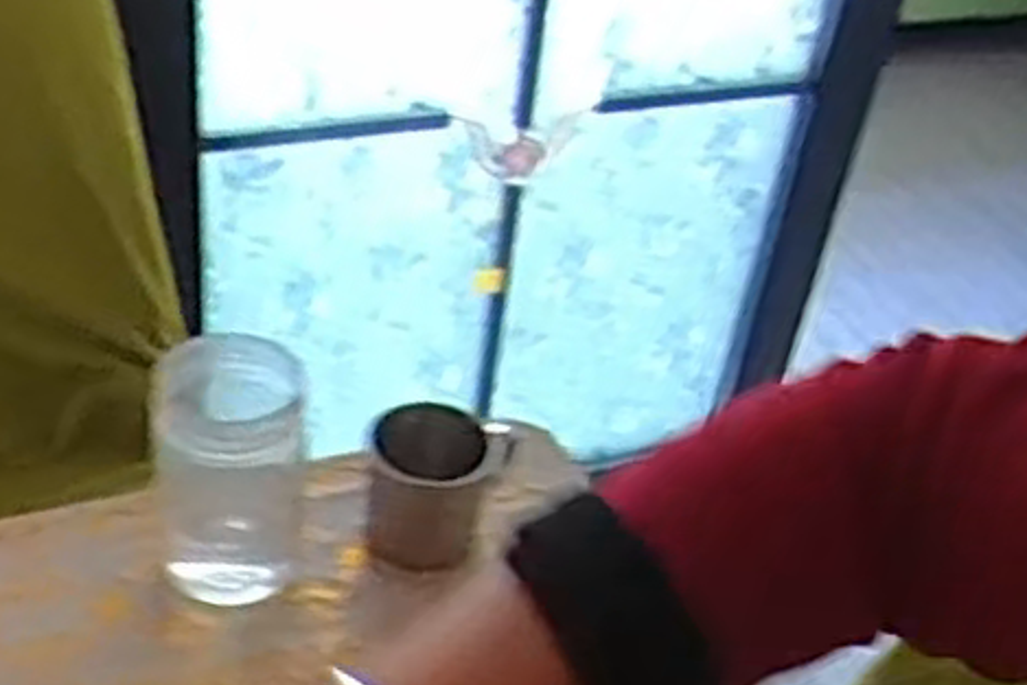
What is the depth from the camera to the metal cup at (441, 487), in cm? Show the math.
Opposite edges: (432, 402), (432, 571)
Actual size across the line of sight ~ 9.8 cm
Apparent size = 571 - 402 = 169 px
Focal length ~ 1470 px
Depth = focal length * actual size / apparent size = 1470 * 9.8 / 169 = 85.2 cm
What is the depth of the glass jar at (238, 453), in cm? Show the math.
Opposite edges: (228, 333), (228, 607)
Actual size across the line of sight ~ 15.2 cm
Apparent size = 607 - 333 = 274 px
Depth = focal length * actual size / apparent size = 1470 * 15.2 / 274 = 81.5 cm
